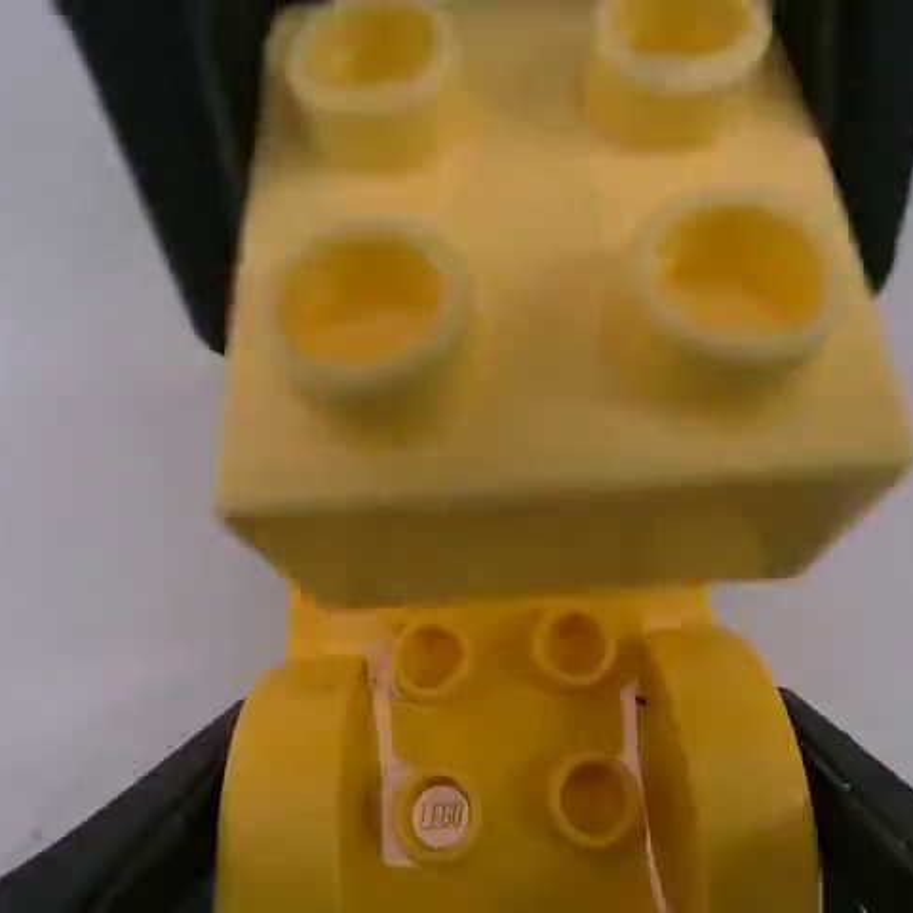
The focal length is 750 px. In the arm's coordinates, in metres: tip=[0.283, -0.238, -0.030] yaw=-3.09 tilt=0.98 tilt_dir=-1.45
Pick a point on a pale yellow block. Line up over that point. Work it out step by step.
Pale yellow block: at (581, 465)
Spot straight below the gripper: (518, 733)
Offset right in the image ≈ 0.009 m
Offset up in the image ≈ 0.001 m
Image right, in the arm's axes = (cos(yaw), sin(yaw)) = (cos(-3.09), sin(-3.09)) = (-0.999, -0.052)
Image up, in the arm's axes = (-sin(yaw), cos(yaw)) = (0.052, -0.999)
Move = offset right × image right + offset up × image up = 0.009 × (-0.999, -0.052) + 0.001 × (0.052, -0.999) = (-0.009, -0.001) m
New position = tip + move = (0.283, -0.238) + (-0.009, -0.001) = (0.274, -0.239) m
Distance to move = √((-0.009)² + (-0.001)²) = 0.009 m
Lined up already (within 0.02 m)? 0.009 < 0.02, so yes
